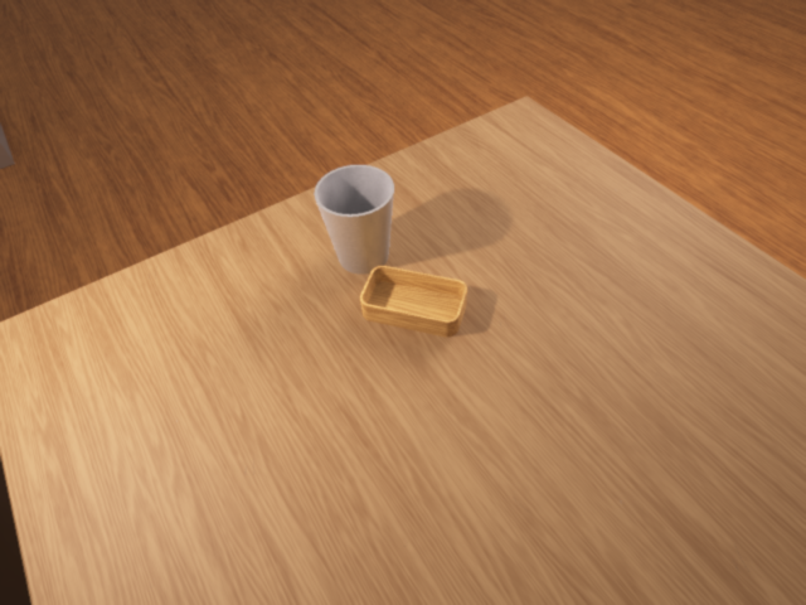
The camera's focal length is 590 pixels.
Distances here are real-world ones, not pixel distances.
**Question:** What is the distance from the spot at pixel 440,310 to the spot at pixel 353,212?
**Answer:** 159 mm

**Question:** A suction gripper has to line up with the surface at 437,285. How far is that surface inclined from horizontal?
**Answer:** 88 degrees

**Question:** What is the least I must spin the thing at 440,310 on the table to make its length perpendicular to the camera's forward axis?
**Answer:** 17 degrees

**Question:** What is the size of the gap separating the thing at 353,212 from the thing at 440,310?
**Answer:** 14 mm

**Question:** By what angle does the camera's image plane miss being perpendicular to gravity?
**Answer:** 40 degrees

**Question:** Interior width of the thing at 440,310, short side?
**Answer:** 54 mm

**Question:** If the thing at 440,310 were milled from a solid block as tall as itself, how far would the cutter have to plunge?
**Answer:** 24 mm

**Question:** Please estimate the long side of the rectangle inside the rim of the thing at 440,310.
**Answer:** 103 mm

